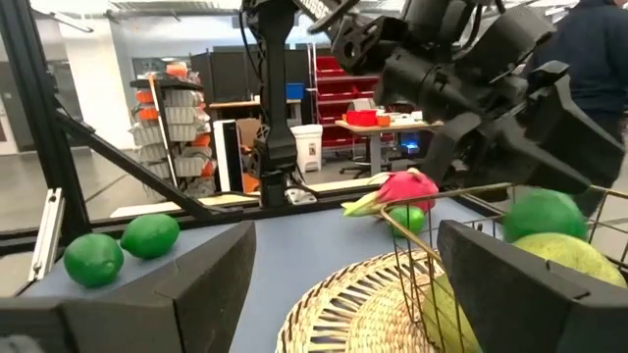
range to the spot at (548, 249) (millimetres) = 229
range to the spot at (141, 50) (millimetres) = 4631
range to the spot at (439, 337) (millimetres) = 269
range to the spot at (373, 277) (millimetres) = 395
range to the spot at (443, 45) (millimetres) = 300
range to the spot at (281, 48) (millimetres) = 538
